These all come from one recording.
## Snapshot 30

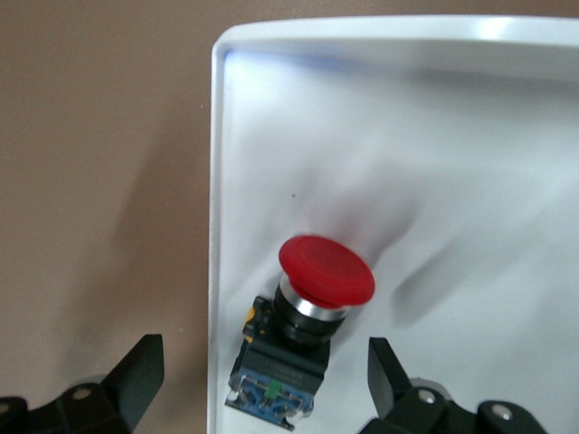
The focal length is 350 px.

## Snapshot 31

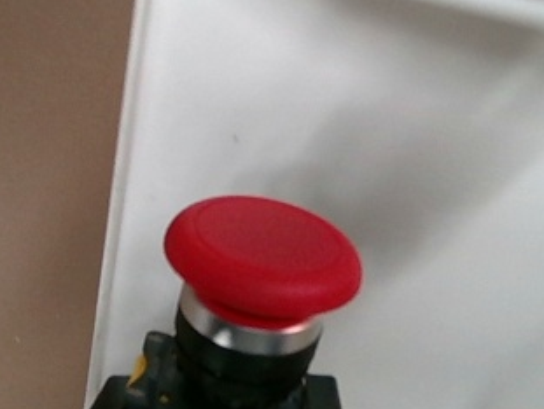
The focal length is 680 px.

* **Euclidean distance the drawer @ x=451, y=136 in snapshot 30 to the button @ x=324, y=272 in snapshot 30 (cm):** 8.0
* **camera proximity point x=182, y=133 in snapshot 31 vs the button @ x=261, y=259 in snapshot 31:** button @ x=261, y=259 in snapshot 31
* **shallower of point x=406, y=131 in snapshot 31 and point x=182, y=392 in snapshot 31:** point x=182, y=392 in snapshot 31
